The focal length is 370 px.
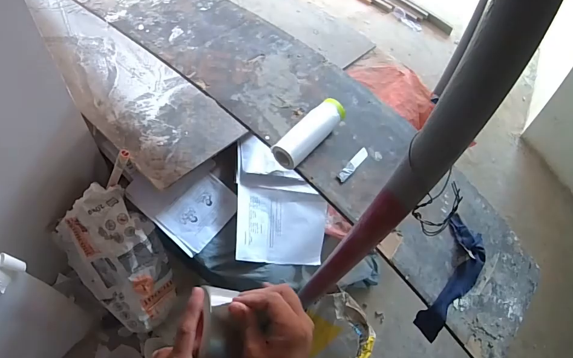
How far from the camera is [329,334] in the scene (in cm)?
115.7

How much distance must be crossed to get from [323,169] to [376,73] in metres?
0.886

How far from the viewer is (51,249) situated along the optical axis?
103.7 centimetres

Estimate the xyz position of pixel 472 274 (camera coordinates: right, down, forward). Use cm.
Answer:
(39.1, 17.1, 67.1)

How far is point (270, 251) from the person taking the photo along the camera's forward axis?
103.8 cm

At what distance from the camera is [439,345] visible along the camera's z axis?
1.446 metres

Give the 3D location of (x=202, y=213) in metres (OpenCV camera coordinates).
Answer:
(-0.239, 0.099, 1.039)

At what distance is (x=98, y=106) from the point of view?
0.996m

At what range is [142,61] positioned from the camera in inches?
45.65

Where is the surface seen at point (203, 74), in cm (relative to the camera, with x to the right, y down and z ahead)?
(-17.4, -23.7, 80.1)

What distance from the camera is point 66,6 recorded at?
1226mm

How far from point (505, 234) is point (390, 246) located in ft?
1.045

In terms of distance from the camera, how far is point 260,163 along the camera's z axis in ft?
3.527

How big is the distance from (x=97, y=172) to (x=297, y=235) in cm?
64.5

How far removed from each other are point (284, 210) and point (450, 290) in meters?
0.568

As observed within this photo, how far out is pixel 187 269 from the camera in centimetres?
116.7
